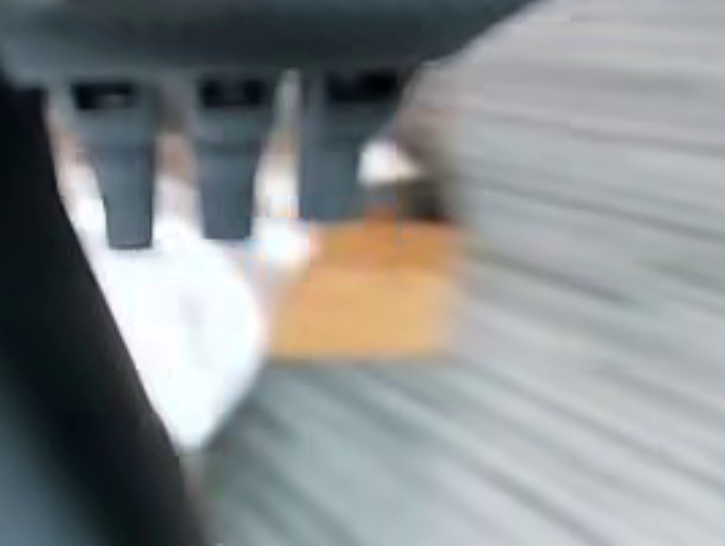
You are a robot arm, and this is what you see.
Work out how far pixel x=251, y=9 is from the camera's viewpoint. Give it in millimetres. Leave out the unit.
77
distance pixel x=346, y=161 and pixel x=134, y=544
Give it in millimetres. Leave out the unit.
108
Relative to the camera, is pixel x=180, y=531 farther off than pixel x=14, y=33? (yes/no)
no
Which one is more in the foreground, pixel x=63, y=368 or pixel x=180, y=66?
pixel x=63, y=368
Work out how far pixel x=134, y=544 is from the camera's viewpoint. Give it in millimetres. Leave out the unit.
62
Length of the straight line joining pixel x=180, y=66 and pixel x=180, y=531 in millimetres? Leave out the unit.
61
